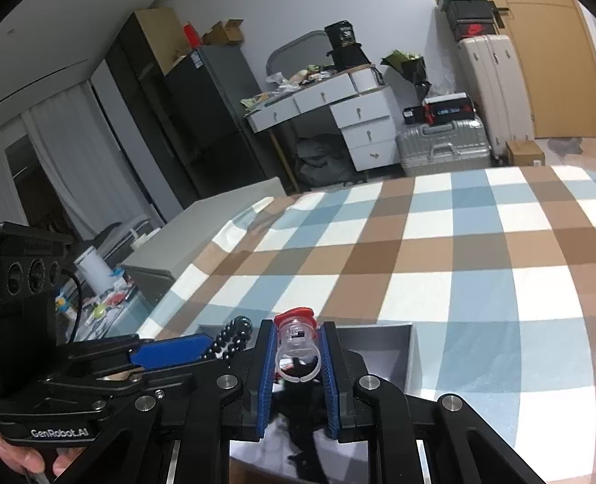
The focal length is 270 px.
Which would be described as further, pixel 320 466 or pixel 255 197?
pixel 255 197

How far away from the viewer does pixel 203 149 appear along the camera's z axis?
2.15 m

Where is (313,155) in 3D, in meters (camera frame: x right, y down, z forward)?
(0.111, -0.635, 1.926)

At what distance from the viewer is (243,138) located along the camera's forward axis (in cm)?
189.6

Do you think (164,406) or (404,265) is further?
(404,265)

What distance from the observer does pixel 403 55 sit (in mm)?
1279

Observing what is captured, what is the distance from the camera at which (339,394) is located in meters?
0.07

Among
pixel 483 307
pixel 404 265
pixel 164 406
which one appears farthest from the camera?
pixel 404 265

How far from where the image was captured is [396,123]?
4.728 ft

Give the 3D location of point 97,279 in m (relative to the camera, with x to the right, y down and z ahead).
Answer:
(-0.909, 0.153, 0.980)

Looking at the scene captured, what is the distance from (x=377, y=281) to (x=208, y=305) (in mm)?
245

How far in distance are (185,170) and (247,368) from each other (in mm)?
2758

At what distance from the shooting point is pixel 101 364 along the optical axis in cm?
13.3

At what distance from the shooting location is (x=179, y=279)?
1.458 ft

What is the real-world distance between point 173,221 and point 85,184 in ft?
9.02

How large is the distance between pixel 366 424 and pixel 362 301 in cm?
20.4

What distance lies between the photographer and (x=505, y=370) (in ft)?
0.43
